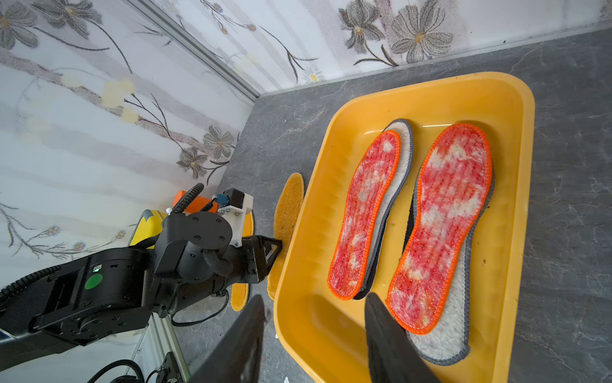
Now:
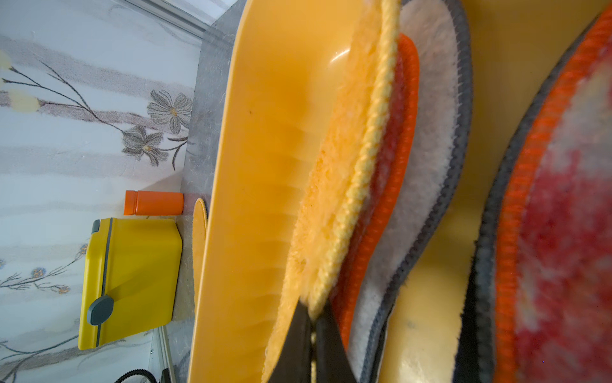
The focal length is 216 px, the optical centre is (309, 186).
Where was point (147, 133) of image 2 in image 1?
[197, 153]
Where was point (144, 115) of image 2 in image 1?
[199, 141]
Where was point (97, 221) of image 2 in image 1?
[147, 210]
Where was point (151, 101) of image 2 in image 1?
[207, 132]
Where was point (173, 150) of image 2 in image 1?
[211, 170]
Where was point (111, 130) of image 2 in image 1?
[175, 146]
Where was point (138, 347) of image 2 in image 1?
[123, 347]
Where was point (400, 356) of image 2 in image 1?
[390, 237]
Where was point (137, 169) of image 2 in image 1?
[181, 178]
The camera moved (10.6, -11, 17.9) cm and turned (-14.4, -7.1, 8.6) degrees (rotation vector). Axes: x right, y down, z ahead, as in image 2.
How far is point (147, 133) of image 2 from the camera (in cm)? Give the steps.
Match in image 1: (197, 153)
Lens distortion: small
Corrected for the turn = (197, 153) rotated by (14.4, 7.1, -8.6) degrees = (216, 114)
Shift in x = 216 - 147 = 69 px
Pixels from centre = 216 - 309 = -93 px
Depth = (focal length * move right - pixels from centre * move ahead) / shift = (216 * 10.6 - (-93) * 17.9) / 69 = (2289.6 - (-1664.7)) / 69 = 3954.3 / 69 = 57.3 cm
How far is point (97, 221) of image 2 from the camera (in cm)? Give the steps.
Match in image 1: (147, 210)
Lens distortion: small
Corrected for the turn = (147, 210) rotated by (14.4, 7.1, -8.6) degrees = (188, 176)
Shift in x = 188 - 97 = 91 px
Pixels from centre = 188 - 309 = -121 px
Depth = (focal length * move right - pixels from centre * move ahead) / shift = (216 * 10.6 - (-121) * 17.9) / 91 = (2289.6 - (-2165.9)) / 91 = 4455.5 / 91 = 49.0 cm
